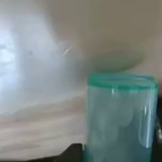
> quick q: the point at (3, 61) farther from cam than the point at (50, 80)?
nope
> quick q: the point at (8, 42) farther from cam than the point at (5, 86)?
nope
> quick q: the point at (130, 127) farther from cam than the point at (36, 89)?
nope
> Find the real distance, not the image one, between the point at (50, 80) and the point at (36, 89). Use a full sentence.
The direct distance between the point at (50, 80) and the point at (36, 89) works out to 0.010 meters.
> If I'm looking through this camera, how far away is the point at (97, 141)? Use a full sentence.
The camera sees the point at (97, 141) at a depth of 0.083 meters.
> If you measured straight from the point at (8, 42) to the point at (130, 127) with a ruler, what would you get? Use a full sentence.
The real-world distance between the point at (8, 42) and the point at (130, 127) is approximately 0.039 meters.
